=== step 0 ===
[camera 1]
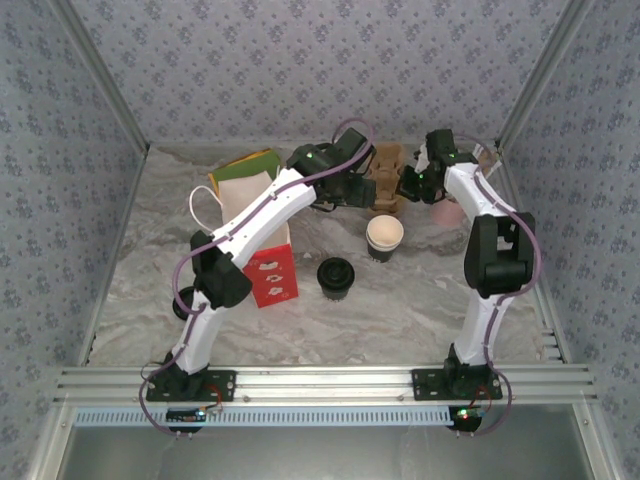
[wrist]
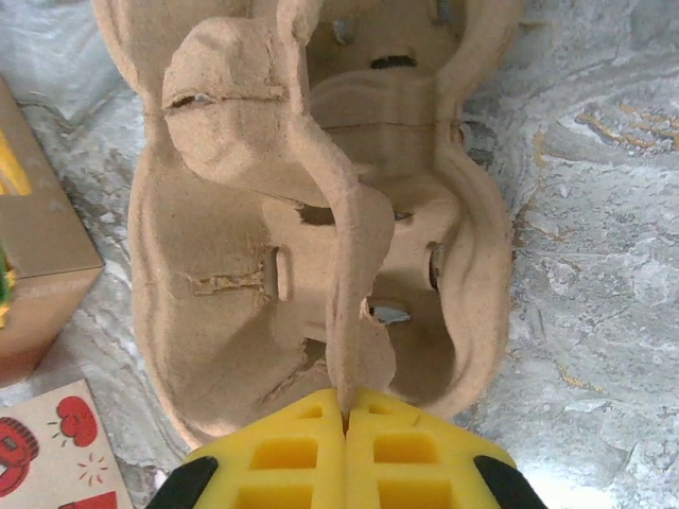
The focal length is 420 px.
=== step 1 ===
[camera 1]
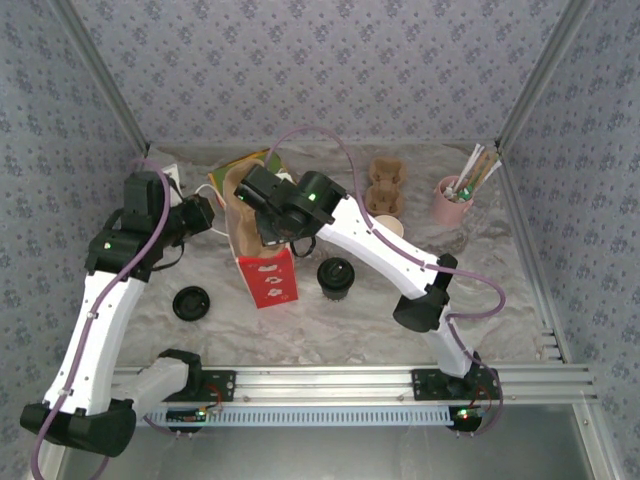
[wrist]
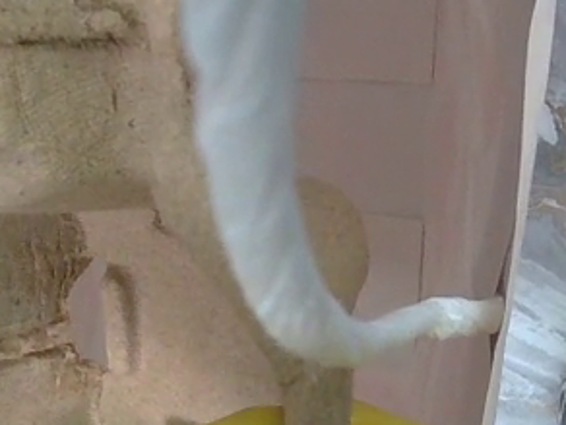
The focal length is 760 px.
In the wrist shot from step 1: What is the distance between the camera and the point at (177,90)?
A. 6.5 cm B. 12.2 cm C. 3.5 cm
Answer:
A
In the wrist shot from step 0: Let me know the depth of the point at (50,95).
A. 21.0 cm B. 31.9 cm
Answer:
B
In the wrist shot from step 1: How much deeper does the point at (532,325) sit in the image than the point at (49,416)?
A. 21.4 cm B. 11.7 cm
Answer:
A
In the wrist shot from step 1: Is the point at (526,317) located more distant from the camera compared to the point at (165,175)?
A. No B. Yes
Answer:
B
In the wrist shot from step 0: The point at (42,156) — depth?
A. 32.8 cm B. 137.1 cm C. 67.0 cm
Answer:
A
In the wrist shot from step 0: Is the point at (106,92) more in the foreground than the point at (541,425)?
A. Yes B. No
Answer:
B
